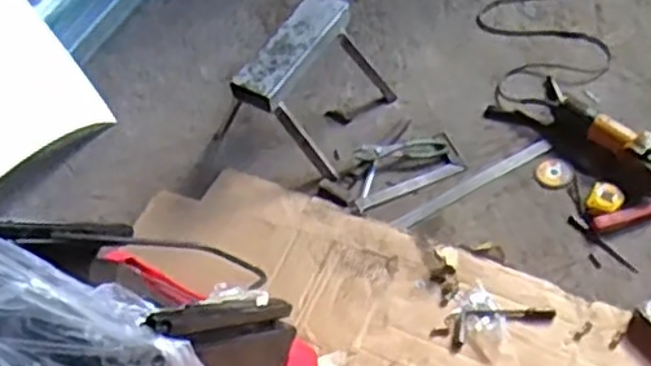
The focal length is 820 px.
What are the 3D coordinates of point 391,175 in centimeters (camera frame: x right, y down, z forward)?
(14.2, -1.7, 176.6)

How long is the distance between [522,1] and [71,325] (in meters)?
1.525

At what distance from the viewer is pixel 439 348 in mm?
1488

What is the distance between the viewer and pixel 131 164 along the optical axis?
6.249 ft

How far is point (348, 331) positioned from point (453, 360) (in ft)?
0.651

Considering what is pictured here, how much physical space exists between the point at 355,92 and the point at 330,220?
39.0 cm

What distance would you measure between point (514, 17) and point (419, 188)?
669 mm

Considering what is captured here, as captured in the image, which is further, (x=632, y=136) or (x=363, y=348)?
(x=632, y=136)

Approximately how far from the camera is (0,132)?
179.8cm

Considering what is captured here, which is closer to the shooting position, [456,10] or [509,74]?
[509,74]

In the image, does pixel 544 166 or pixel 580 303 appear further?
pixel 544 166

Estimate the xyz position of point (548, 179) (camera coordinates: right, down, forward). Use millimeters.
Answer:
(464, -8, 1725)

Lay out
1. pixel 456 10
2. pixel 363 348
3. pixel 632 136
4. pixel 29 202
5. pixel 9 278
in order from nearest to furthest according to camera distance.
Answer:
1. pixel 9 278
2. pixel 363 348
3. pixel 632 136
4. pixel 29 202
5. pixel 456 10

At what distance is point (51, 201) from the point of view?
1.881 m

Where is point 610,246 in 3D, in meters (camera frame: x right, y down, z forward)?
(0.560, 0.125, 1.630)

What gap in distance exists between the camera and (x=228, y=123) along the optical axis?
6.273 ft

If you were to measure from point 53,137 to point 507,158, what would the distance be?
3.370ft

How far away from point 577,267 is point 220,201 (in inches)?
29.67

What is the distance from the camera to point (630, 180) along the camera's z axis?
167.1cm

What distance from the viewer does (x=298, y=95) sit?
6.561 feet

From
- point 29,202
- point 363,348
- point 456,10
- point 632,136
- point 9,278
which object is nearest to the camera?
point 9,278

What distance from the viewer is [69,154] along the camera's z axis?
6.487 feet

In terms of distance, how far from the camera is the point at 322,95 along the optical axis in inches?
77.68
